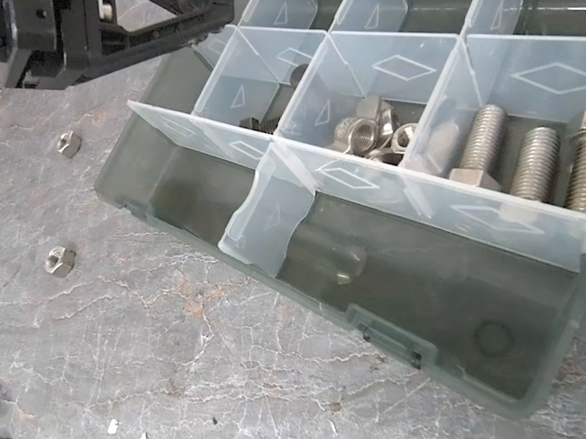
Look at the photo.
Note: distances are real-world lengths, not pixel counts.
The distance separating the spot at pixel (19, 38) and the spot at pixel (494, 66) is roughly 193 mm.
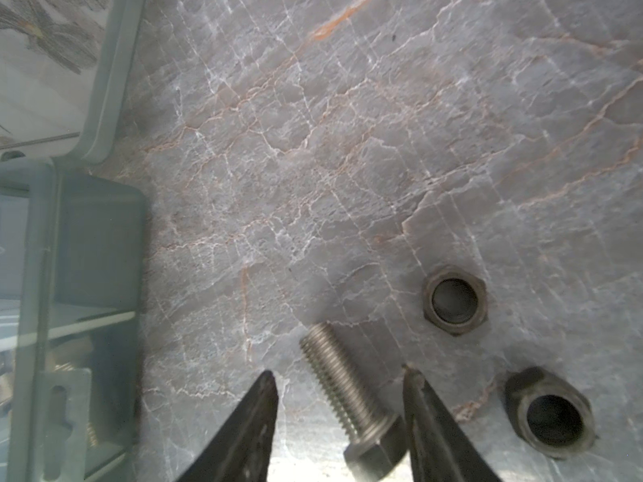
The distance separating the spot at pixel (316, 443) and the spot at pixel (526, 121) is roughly 146 mm.
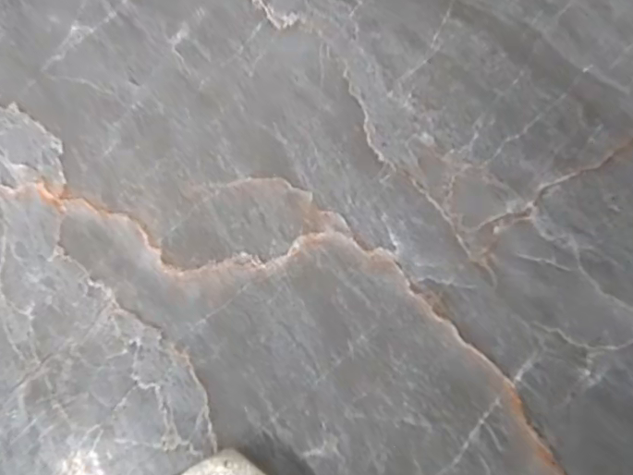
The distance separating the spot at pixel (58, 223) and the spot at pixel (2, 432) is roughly 45 mm.
